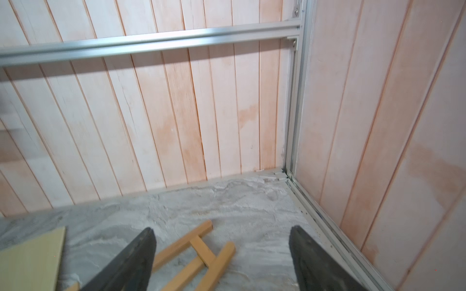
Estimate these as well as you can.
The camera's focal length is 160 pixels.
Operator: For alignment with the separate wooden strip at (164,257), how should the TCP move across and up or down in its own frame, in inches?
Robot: left by 4.5 inches and down by 9.0 inches
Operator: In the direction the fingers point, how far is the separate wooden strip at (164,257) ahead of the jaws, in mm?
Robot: 123 millimeters
